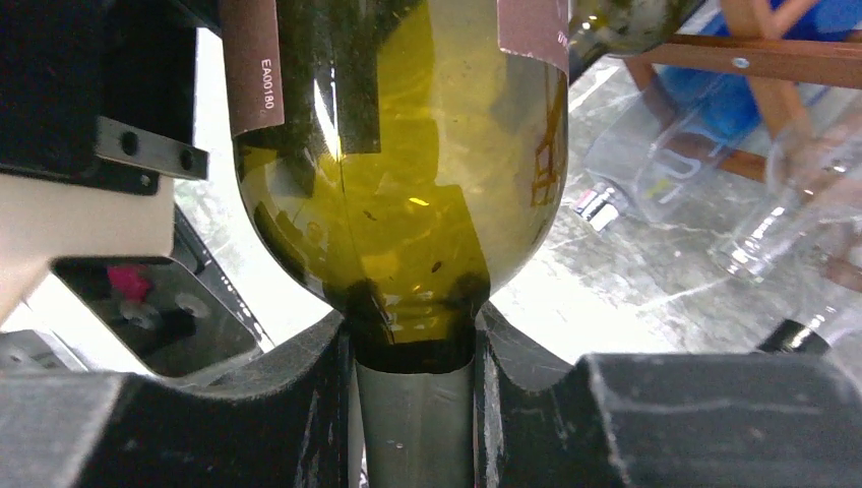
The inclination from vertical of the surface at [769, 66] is 1°.
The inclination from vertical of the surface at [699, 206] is 90°.
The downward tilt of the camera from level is 76°.
